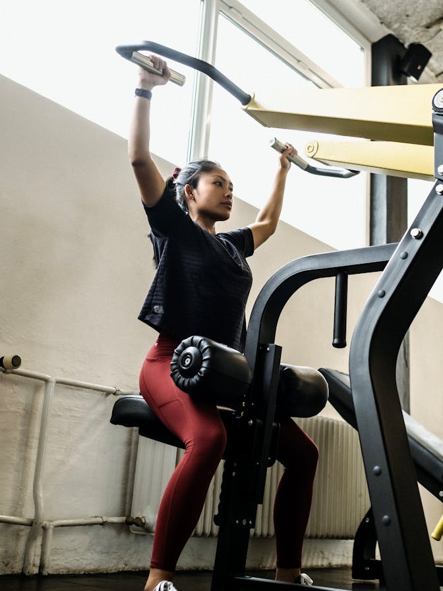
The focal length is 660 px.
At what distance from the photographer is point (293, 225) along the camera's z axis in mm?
3405

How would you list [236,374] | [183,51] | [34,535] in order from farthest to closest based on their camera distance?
[183,51] → [34,535] → [236,374]

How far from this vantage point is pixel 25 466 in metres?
2.03

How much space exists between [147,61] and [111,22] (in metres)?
1.59

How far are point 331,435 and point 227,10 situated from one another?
6.81 ft

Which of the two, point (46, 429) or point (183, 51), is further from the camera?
point (183, 51)

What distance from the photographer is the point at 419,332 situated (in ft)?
13.2

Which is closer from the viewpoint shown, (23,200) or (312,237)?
(23,200)

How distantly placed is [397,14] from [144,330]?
109 inches

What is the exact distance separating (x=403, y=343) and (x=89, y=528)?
2172 millimetres

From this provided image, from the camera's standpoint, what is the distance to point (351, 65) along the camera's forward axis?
4104 millimetres

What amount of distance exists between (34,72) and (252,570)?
6.81 feet

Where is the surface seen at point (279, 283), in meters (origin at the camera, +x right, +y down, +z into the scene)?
(0.13, -0.03, 1.46)

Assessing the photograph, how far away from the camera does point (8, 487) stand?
1.98 meters

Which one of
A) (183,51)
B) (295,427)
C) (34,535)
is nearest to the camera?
(295,427)

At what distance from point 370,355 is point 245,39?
2722 mm

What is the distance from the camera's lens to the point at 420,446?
2036 mm

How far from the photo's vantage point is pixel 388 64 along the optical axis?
13.5 feet

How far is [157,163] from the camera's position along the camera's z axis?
263cm

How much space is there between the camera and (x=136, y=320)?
2454mm

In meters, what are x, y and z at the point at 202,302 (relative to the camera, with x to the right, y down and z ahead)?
(-0.05, 0.02, 1.63)

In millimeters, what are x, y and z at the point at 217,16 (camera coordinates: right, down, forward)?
(-17, -1322, 3143)

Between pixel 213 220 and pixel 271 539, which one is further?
pixel 271 539
